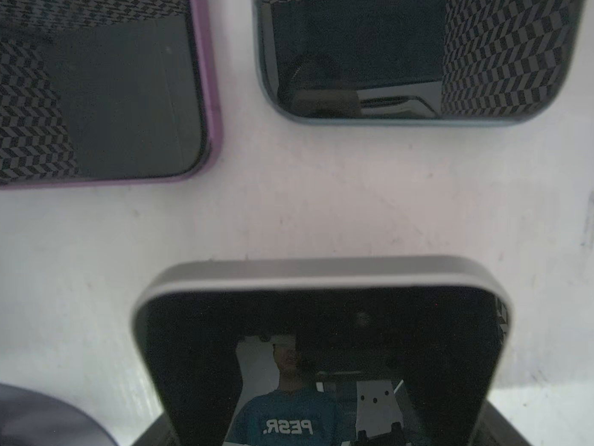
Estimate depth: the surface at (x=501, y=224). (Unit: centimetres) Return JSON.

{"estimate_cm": 7.7}

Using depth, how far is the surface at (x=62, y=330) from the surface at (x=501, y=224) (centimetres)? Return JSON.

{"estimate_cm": 13.7}

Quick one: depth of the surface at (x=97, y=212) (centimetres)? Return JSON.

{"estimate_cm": 8.4}

